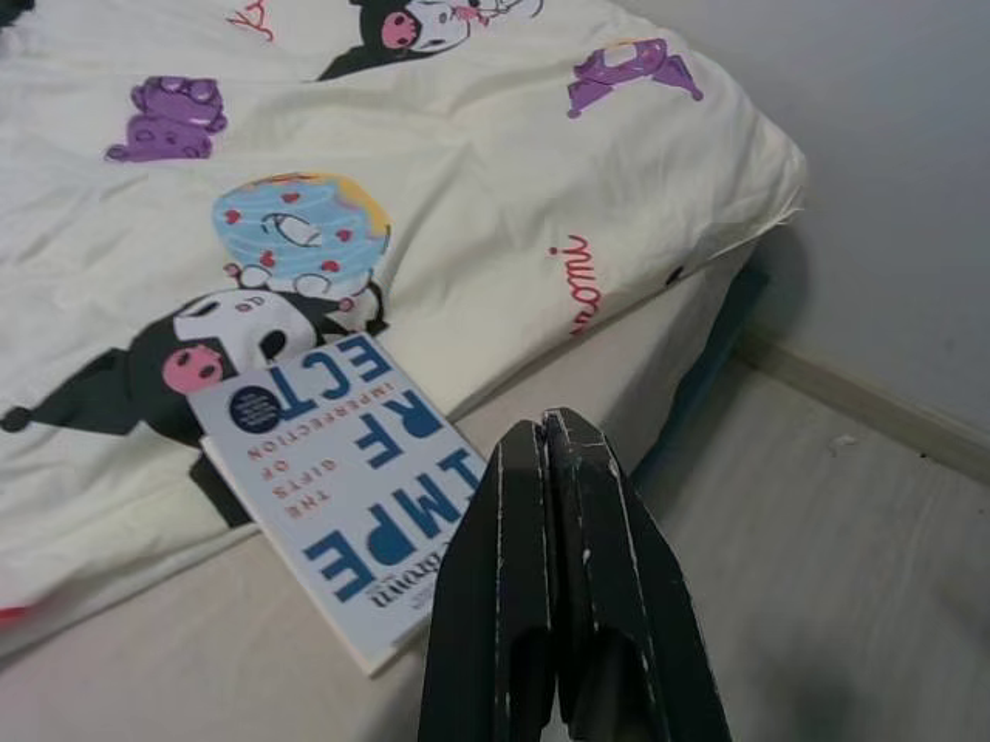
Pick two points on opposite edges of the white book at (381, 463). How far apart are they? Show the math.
Real span ≈ 13.8 cm
Edges: (271, 543), (444, 419)
Span in pixels = √((444 - 271)² + (543 - 419)²) = 213 px
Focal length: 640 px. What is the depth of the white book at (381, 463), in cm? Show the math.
Depth = focal length · real span / span in pixels = 640 · 13.8 / 213 = 41.5 cm
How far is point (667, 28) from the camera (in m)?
0.660
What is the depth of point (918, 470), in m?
0.856
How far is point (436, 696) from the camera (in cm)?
6.2
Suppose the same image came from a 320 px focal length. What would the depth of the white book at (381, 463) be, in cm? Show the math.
Depth = focal length · real span / span in pixels = 320 · 13.8 / 213 = 20.7 cm
